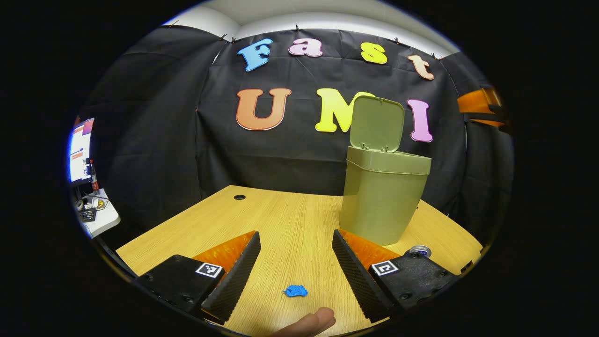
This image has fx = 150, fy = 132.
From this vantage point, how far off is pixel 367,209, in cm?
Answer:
Roughly 29.0 centimetres.
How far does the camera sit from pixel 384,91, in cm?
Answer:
68.9 centimetres.
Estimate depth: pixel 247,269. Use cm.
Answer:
9.0 centimetres or so.
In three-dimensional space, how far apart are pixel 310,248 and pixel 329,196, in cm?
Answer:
38.1 centimetres or so.
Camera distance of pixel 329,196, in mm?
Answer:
About 684 millimetres from the camera.
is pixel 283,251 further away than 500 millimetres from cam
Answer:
no
